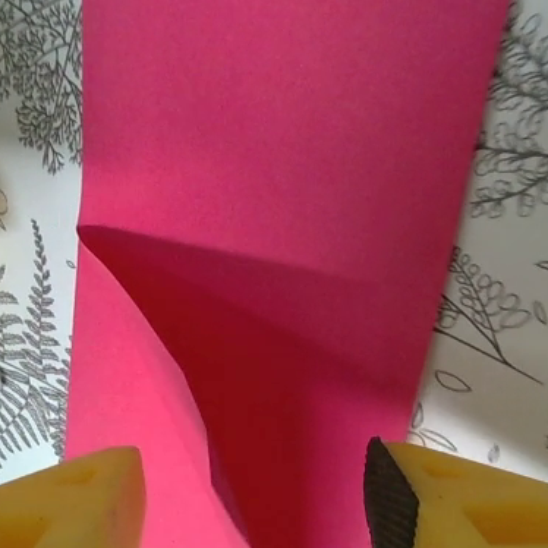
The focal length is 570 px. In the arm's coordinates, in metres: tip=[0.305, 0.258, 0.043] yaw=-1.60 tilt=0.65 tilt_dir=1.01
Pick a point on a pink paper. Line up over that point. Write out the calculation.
Pink paper: at (292, 53)
Going straight down, the gripper lands at: (332, 410)
Gap right in the image ≈ -0.008 m
Gap up in the image ≈ 0.072 m
Image right, in the arm's axes = (cos(yaw), sin(yaw)) = (cos(-1.60), sin(-1.60)) = (-0.029, -1.000)
Image up, in the arm's axes = (-sin(yaw), cos(yaw)) = (1.000, -0.029)
Move = gap right × image right + gap up × image up = -0.008 × (-0.029, -1.000) + 0.072 × (1.000, -0.029) = (0.072, 0.006) m
Target = tip + move = (0.305, 0.258) + (0.072, 0.006) = (0.377, 0.264) m
Distance to move = √(0.072² + 0.006²) = 0.072 m
Lined up already (within 0.02 m)? 0.072 ≥ 0.02, so no
